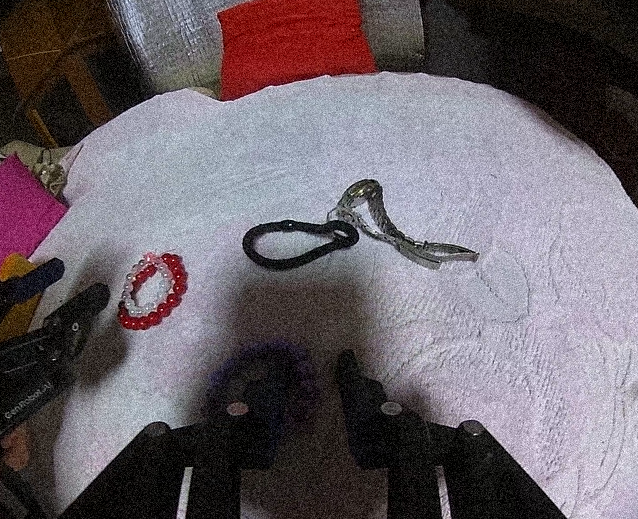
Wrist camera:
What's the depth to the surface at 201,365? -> 12.8 cm
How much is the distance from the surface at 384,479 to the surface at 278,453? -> 4.8 cm
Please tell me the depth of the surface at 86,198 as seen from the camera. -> 38.8 cm
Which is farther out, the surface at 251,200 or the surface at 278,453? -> the surface at 251,200
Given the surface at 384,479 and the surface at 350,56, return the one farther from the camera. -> the surface at 350,56
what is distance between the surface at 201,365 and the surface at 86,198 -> 51.3 cm
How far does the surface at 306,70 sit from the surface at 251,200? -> 53.0 cm
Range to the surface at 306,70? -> 53.7 cm
